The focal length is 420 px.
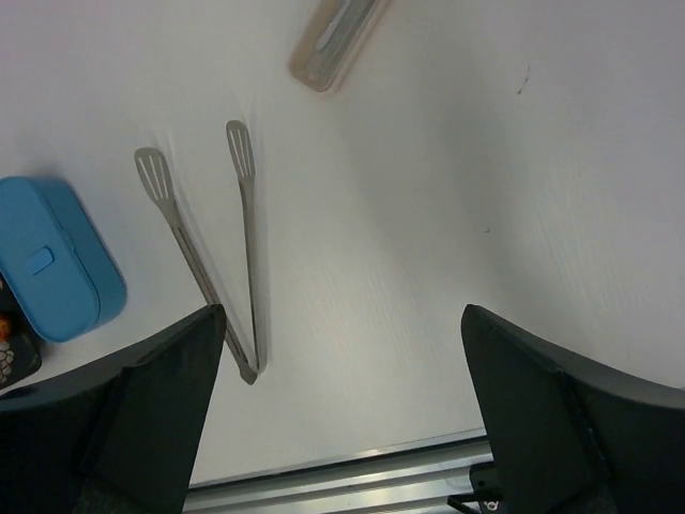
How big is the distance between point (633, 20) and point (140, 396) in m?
0.423

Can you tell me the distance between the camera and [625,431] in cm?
6.3

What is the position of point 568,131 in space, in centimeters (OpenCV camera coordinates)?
(18.8, -11.1, 35.2)

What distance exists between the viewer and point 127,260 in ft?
1.596

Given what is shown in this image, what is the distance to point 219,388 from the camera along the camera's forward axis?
0.484 meters

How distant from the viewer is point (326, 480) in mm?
472

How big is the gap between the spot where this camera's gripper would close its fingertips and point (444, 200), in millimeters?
266

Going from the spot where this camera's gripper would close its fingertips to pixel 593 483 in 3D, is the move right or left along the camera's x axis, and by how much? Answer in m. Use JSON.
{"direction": "right", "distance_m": 0.045}

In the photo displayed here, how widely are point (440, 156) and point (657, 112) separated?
0.174 m

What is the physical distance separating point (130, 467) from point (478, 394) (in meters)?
0.098

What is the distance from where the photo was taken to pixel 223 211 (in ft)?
1.458

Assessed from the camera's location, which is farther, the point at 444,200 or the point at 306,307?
the point at 306,307

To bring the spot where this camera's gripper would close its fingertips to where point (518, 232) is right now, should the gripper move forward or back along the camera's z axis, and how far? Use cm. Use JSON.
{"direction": "forward", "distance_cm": 22.7}

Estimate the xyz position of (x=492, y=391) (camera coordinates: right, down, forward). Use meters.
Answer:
(0.042, 0.037, 0.119)

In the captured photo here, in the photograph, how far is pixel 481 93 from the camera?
0.364 metres

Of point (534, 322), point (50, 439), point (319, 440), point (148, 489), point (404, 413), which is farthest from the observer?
point (319, 440)

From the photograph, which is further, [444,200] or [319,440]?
[319,440]

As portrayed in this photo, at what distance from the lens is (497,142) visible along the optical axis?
1.207 feet

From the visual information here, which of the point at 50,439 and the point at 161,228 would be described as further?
the point at 161,228

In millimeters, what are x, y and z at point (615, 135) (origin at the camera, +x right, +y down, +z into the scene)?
(224, -105, 345)

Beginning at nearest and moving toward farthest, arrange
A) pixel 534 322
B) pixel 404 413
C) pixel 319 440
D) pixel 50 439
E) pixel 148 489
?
pixel 50 439
pixel 148 489
pixel 534 322
pixel 404 413
pixel 319 440

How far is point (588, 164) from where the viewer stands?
1.159 ft

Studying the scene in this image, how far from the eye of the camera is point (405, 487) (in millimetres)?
449

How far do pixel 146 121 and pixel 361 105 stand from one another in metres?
0.238

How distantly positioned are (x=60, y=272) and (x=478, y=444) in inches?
18.89

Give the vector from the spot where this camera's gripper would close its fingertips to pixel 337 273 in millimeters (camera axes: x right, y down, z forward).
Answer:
(-7, -7, 276)

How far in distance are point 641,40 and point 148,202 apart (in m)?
0.489
